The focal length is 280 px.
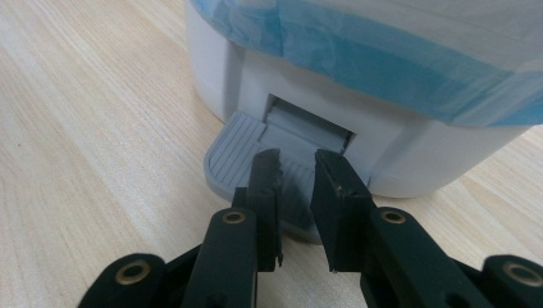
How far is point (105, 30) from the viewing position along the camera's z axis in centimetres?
17.6

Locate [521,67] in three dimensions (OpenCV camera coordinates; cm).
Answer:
(5.7, -2.0, 6.3)

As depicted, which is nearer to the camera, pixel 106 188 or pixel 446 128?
pixel 446 128

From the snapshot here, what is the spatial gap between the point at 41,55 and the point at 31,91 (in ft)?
0.097

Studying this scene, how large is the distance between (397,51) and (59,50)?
7.04 inches

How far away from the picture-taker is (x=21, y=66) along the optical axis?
14.5 centimetres

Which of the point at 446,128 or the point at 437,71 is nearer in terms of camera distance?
the point at 437,71

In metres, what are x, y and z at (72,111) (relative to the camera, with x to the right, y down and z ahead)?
(-0.097, -0.021, 0.135)

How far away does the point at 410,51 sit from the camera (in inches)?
2.74

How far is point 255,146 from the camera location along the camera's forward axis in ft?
0.340

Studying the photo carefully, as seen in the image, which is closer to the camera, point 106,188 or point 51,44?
point 106,188

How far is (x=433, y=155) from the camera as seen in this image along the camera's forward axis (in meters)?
0.105

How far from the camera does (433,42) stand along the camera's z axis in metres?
0.065

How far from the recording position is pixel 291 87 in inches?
4.41

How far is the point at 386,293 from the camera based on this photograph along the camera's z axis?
0.063 meters

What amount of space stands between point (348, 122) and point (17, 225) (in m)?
0.130

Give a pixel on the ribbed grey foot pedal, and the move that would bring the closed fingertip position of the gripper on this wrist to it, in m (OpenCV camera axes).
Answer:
(233, 154), offset (-0.022, -0.006, -0.012)

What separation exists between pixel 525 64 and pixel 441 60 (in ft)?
0.055
